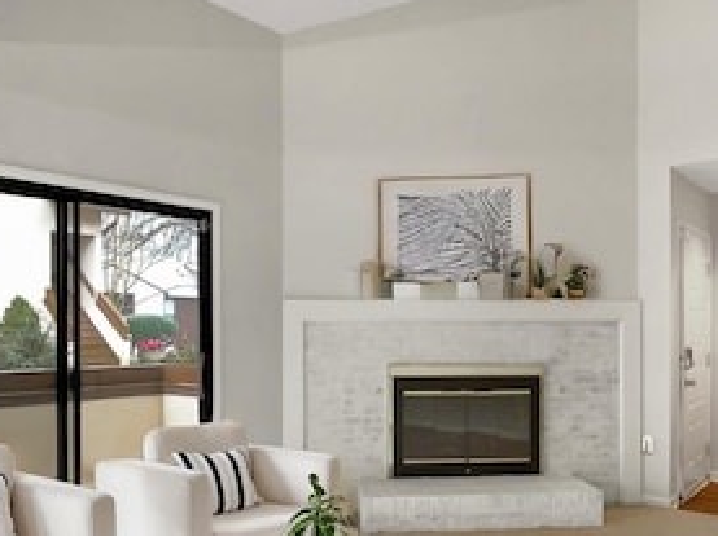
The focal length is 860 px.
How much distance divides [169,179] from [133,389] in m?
1.24

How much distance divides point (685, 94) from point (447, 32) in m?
1.61

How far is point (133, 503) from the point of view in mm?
3527

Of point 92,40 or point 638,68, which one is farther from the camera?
point 638,68

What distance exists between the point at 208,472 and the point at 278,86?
3.04m

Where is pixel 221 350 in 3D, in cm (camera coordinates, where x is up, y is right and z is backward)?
(-52, -85, -536)

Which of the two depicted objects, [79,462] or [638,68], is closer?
[79,462]

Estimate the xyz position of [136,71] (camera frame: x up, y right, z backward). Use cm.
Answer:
(111, -125, -490)

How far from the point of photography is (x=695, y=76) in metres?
5.37

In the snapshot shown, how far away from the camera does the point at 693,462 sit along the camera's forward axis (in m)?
6.03

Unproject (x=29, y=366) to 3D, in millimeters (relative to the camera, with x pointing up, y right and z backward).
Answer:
(-498, -1646, -4321)

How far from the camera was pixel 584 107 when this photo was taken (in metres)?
5.70

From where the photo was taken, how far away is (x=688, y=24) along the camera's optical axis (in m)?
5.41

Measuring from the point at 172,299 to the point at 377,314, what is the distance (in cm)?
135

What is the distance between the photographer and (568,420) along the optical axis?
220 inches

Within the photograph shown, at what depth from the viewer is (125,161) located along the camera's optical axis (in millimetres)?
4818

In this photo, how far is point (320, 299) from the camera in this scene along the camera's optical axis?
18.9 ft

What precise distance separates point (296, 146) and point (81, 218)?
69.2 inches

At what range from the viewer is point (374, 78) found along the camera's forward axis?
230 inches

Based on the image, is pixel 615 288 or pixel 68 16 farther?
pixel 615 288

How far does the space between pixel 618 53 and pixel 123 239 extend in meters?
3.39
